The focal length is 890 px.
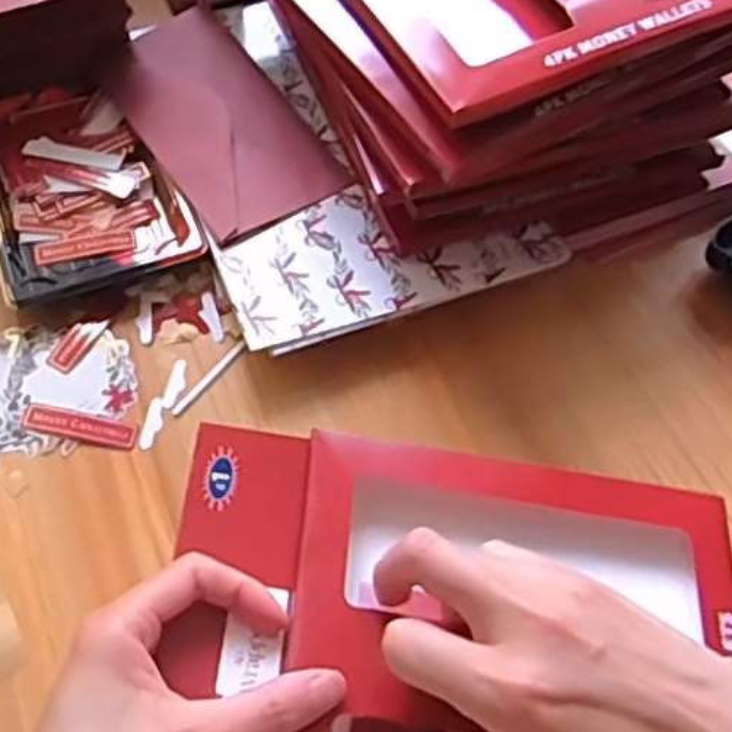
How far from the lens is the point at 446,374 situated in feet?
1.588

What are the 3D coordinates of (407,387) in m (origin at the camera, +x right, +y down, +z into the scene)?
(0.019, 0.010, 0.477)

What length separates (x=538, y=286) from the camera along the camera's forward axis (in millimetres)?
522

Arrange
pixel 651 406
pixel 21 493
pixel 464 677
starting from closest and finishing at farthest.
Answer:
pixel 464 677 → pixel 21 493 → pixel 651 406

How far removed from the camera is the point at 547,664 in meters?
0.303

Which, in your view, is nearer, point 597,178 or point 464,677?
point 464,677

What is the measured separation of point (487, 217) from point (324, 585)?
9.12 inches

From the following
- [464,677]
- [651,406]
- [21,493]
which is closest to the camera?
[464,677]

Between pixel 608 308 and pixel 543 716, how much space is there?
276mm

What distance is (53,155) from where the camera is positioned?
0.517 metres

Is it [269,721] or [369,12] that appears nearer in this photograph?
[269,721]

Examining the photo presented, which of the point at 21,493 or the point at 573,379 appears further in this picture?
the point at 573,379

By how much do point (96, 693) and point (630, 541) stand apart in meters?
0.230

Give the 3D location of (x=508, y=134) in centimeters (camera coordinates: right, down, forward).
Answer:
(6.4, -11.0, 42.8)

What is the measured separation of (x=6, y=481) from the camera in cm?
42.5

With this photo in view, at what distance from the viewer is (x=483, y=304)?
1.671ft

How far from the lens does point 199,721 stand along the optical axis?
31.6cm

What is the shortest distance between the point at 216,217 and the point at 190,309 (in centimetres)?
5.3

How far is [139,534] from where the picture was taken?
0.422 metres

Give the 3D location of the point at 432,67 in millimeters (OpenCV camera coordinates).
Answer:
(28, -138, 412)

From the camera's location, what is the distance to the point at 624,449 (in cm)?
47.0

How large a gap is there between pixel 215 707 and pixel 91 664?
48 millimetres

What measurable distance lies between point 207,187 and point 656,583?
0.987ft
